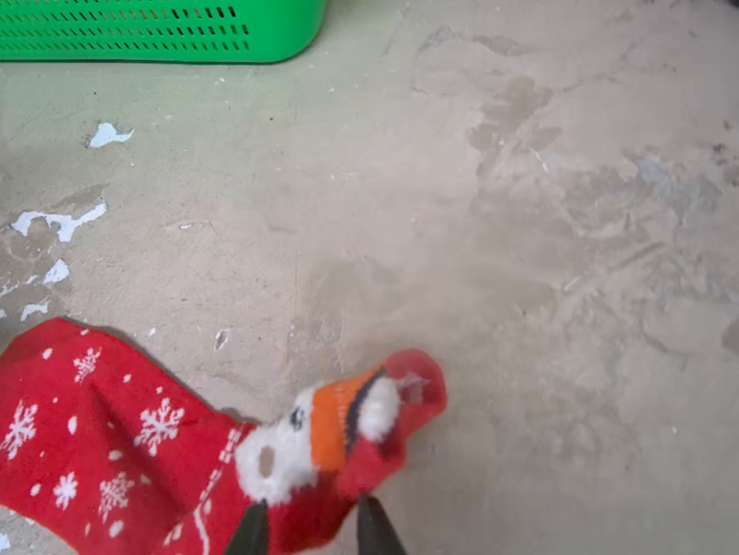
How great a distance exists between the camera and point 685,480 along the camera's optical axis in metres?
0.168

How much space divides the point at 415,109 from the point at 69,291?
22.1cm

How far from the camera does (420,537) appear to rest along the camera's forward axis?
0.158 meters

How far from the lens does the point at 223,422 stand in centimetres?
17.1

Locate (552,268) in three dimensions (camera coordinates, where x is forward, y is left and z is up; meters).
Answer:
(0.206, -0.082, 0.003)

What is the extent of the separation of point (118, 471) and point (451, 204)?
0.196 meters

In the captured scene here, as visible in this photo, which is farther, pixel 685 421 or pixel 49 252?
pixel 49 252

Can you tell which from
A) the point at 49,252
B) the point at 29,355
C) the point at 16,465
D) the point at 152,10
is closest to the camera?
the point at 16,465

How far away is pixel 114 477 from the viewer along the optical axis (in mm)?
157

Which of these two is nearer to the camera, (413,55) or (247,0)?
(247,0)

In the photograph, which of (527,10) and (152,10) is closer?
(152,10)

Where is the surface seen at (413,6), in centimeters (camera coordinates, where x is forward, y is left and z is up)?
(29.5, -2.7, 17.2)

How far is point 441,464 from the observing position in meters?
0.169

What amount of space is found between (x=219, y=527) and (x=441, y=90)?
9.57 inches

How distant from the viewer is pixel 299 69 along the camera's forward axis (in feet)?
0.896

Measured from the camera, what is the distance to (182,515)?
0.502 ft

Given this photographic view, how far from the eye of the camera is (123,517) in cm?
14.9

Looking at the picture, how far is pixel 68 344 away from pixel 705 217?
30.8 cm

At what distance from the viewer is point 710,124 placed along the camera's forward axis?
0.788ft

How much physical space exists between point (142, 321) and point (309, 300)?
0.088 m

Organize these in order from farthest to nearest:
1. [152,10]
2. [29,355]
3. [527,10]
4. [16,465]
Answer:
[527,10], [152,10], [29,355], [16,465]

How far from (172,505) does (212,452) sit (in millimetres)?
25

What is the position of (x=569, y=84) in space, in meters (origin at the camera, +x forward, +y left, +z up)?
(0.256, -0.110, 0.101)
